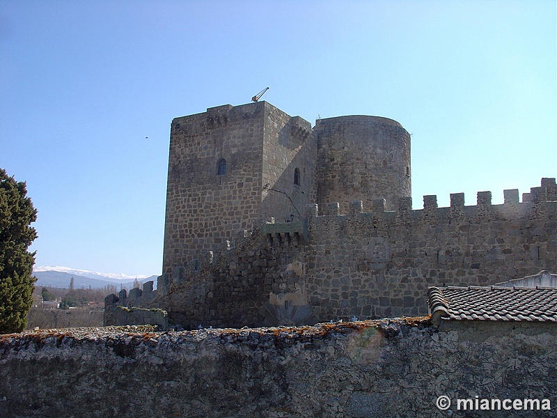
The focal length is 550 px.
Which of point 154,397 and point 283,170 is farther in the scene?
point 283,170

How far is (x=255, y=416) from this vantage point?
24.8 ft

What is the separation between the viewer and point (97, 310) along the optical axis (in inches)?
2709

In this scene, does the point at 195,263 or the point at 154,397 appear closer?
the point at 154,397

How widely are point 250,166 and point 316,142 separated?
4199 mm

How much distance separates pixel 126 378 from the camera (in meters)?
8.27

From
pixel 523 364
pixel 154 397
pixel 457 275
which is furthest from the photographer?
pixel 457 275

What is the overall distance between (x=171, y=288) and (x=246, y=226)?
345 centimetres

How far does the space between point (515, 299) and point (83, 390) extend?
6.66 m

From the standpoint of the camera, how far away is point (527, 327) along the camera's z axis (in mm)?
6875

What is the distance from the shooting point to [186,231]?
21516 mm

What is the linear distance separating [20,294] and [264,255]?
299 inches

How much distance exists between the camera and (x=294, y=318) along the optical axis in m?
17.5

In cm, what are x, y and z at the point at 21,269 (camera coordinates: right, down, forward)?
(-793, 188, 1708)

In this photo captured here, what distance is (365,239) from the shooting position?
16641 mm

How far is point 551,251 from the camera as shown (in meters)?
14.3

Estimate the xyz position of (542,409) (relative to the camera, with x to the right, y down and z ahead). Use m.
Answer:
(3.17, 2.41, 6.66)

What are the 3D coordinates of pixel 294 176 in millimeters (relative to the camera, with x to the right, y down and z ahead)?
(622, -1285, 21984)

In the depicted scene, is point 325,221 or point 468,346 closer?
point 468,346

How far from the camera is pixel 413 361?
7.09 m

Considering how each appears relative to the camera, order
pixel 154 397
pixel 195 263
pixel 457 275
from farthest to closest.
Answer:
1. pixel 195 263
2. pixel 457 275
3. pixel 154 397

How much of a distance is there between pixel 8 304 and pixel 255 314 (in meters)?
7.46

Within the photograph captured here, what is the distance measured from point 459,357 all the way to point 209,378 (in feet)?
11.2
